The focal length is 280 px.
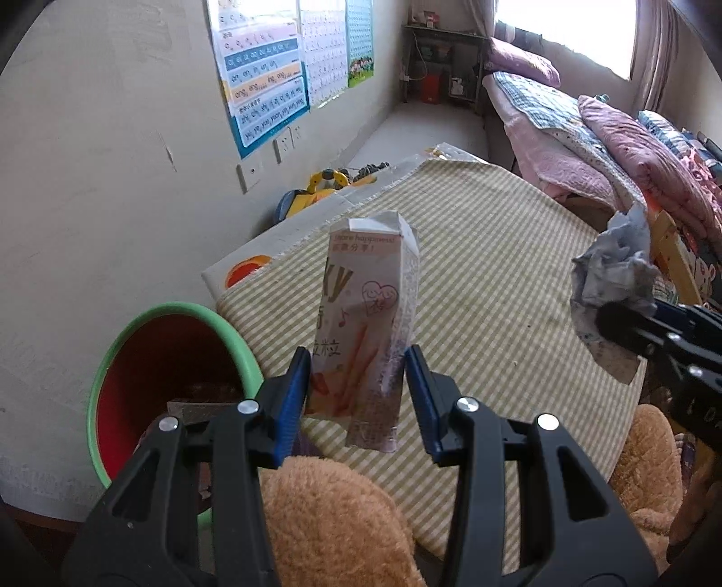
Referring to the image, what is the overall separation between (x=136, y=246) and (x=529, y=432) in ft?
1.974

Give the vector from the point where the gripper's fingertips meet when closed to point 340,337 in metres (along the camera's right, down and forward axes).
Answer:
(-0.007, -0.013, -0.022)

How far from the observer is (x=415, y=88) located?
1.947 meters

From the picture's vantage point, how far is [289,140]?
805 millimetres

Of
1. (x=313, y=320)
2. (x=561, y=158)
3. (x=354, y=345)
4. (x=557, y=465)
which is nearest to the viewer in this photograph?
(x=557, y=465)

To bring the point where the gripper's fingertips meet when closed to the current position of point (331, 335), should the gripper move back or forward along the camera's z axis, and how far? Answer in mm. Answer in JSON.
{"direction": "back", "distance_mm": 21}

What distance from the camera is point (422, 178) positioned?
0.437 meters

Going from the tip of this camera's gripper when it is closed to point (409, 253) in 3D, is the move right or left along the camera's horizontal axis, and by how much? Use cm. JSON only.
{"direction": "right", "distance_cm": 2.2}

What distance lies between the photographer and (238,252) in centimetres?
35.0

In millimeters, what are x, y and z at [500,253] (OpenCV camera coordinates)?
(188, -41, 336)

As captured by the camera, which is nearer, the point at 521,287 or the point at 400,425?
the point at 400,425

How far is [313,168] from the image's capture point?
1026 mm

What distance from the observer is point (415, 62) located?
178.2cm

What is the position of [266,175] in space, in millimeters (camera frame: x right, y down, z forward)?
(-281, -325, 756)

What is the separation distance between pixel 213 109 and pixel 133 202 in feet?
0.912

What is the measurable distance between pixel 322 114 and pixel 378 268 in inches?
42.40

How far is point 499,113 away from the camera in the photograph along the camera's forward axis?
3.186 ft

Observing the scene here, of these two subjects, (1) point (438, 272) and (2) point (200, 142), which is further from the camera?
(2) point (200, 142)

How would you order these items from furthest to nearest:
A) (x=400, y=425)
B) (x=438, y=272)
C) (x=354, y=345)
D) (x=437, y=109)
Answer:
(x=437, y=109)
(x=438, y=272)
(x=400, y=425)
(x=354, y=345)

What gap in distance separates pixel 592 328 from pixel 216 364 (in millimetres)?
399

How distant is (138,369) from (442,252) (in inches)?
16.95

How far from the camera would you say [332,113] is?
3.351ft

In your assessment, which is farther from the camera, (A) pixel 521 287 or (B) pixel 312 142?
(B) pixel 312 142

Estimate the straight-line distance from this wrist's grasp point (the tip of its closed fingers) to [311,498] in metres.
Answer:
0.109

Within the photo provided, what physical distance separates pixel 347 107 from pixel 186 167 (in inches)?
36.92

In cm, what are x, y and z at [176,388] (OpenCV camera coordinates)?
(-27.0, 15.5, 32.4)

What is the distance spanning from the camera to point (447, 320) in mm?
282
